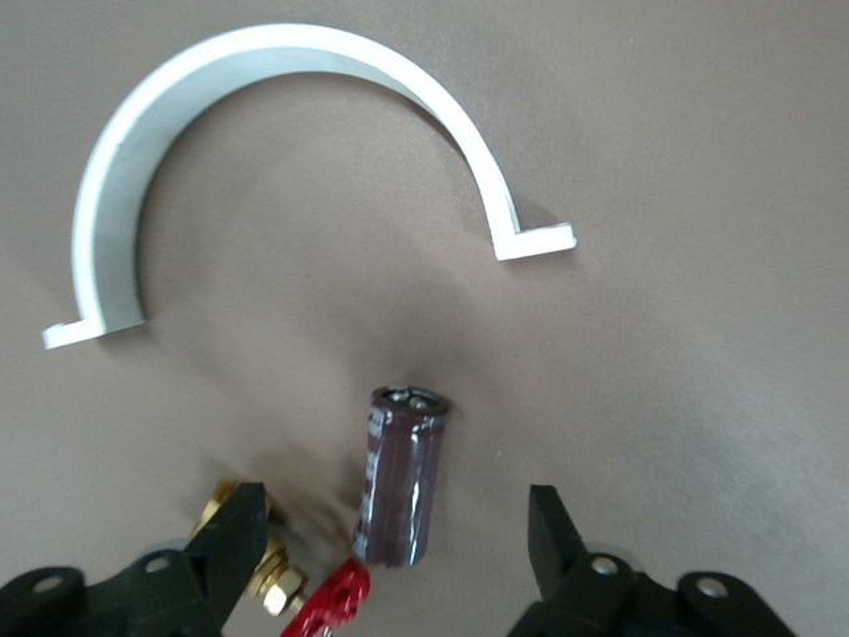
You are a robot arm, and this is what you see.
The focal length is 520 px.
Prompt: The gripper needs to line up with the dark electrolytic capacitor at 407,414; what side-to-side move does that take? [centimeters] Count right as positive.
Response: 0.3

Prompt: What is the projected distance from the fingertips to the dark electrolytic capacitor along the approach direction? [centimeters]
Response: 2.0

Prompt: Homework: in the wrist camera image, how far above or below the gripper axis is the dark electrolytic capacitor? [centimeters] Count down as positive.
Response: -2.9

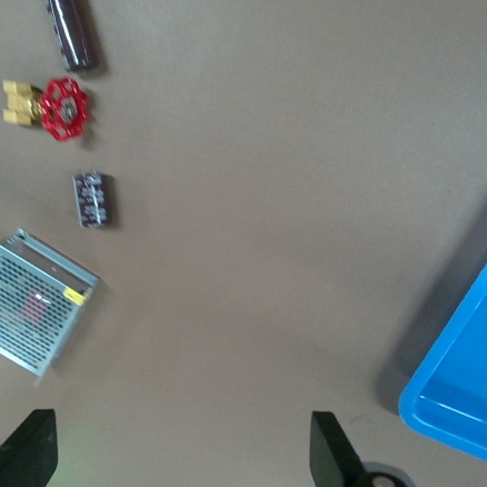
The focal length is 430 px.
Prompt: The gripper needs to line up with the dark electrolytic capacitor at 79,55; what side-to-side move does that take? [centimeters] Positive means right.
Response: -9.8

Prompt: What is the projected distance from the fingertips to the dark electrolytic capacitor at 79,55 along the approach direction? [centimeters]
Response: 20.8

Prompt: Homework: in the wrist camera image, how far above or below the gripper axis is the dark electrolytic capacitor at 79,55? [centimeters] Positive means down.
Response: -22.3

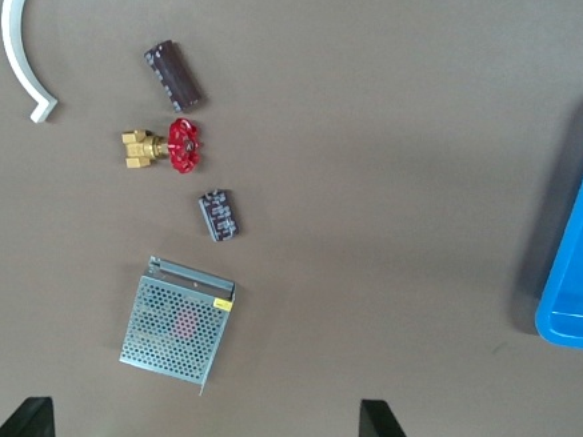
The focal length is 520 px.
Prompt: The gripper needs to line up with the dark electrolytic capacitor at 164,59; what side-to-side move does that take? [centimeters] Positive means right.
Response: -5.9

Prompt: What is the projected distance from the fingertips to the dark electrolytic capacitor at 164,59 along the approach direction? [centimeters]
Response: 32.9

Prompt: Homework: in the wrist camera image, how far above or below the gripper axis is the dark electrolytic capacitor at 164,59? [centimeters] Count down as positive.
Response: -19.3

